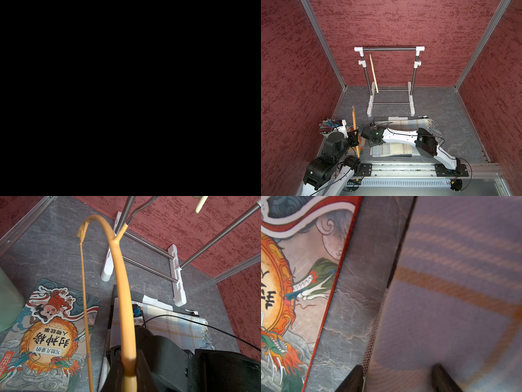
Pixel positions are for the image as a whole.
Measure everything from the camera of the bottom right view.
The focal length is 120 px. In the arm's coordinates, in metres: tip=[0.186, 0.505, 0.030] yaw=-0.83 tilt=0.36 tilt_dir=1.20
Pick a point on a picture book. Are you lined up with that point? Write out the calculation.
Picture book: at (271, 271)
Going straight down, the gripper lands at: (399, 358)
Error right in the picture ≈ -0.116 m
Error up in the picture ≈ 0.073 m
Picture right, in the arm's axes = (cos(yaw), sin(yaw)) = (cos(-0.83), sin(-0.83)) = (0.675, -0.738)
Picture up, in the arm's axes = (-sin(yaw), cos(yaw)) = (0.738, 0.675)
Move = error right × picture right + error up × picture up = -0.116 × (0.675, -0.738) + 0.073 × (0.738, 0.675) = (-0.024, 0.135) m
New position = tip + move = (0.186, 0.505) + (-0.024, 0.135) = (0.162, 0.640) m
Length of the move = √((-0.024)² + 0.135²) = 0.137 m
Lined up (within 0.02 m)? 0.137 ≥ 0.02, so no
